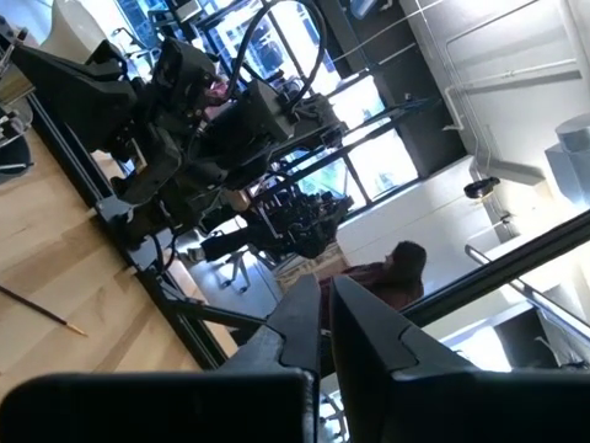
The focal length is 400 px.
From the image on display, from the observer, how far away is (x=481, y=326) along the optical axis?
442.2cm

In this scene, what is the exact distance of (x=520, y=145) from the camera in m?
3.767

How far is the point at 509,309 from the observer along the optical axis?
441.2 cm

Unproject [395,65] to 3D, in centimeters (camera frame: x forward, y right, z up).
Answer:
(432.4, 108.1, 168.1)

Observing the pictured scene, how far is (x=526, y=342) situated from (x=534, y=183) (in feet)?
7.020

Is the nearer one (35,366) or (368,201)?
(35,366)

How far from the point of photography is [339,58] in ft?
13.959

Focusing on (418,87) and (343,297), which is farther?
(418,87)

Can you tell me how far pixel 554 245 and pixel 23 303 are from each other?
0.740 meters

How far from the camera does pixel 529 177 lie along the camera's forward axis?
3.717 metres

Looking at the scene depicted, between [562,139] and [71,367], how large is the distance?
306.0cm

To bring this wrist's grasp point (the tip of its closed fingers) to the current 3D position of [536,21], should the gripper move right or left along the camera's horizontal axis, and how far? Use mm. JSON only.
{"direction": "right", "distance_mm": 1794}

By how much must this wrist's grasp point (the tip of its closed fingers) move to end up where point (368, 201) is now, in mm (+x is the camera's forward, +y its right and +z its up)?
(4412, 815, 248)

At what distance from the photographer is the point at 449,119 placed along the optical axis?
14.688ft

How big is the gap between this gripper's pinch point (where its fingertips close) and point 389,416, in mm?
52

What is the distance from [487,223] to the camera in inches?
179.36

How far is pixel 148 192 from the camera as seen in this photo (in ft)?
0.998

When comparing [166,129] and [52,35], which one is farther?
[52,35]

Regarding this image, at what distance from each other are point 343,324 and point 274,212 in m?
2.064

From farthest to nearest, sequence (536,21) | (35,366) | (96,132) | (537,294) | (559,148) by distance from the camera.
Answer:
(537,294) → (536,21) → (559,148) → (35,366) → (96,132)

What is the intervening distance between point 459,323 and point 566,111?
2382mm

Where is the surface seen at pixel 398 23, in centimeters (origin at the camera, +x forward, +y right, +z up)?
(425.0, 110.3, 209.9)

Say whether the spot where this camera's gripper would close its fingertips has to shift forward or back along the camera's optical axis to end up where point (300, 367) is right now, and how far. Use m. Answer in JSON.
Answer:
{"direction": "back", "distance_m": 0.051}

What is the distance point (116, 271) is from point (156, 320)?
103 millimetres

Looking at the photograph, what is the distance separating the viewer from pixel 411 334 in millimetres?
70

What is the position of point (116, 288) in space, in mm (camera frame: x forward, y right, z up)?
(570, -259, -97)

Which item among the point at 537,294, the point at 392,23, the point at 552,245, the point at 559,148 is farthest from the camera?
the point at 392,23
